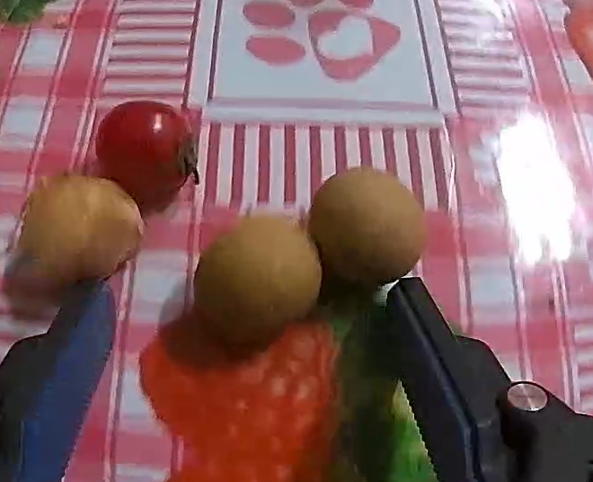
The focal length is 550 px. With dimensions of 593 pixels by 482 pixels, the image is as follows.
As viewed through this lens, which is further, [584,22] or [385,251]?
[584,22]

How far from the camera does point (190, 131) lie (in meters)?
0.144

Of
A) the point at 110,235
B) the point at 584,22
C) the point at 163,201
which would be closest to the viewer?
the point at 110,235

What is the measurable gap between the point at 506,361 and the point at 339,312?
44 mm

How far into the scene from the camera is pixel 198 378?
0.402 ft

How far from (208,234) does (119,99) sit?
1.91 inches

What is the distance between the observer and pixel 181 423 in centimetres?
11.8

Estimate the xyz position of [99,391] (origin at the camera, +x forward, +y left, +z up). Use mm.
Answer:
(119, 44, -36)

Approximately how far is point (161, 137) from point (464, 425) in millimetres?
90

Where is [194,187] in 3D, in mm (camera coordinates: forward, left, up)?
(138, 26, 13)

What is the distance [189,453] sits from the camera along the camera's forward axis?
11.6cm

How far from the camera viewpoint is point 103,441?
11.5 centimetres

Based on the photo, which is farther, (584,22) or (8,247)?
(584,22)

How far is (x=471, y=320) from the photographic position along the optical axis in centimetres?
13.1

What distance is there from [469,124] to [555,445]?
104 mm

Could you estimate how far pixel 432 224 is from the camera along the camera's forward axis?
139mm

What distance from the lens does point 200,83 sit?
149 mm
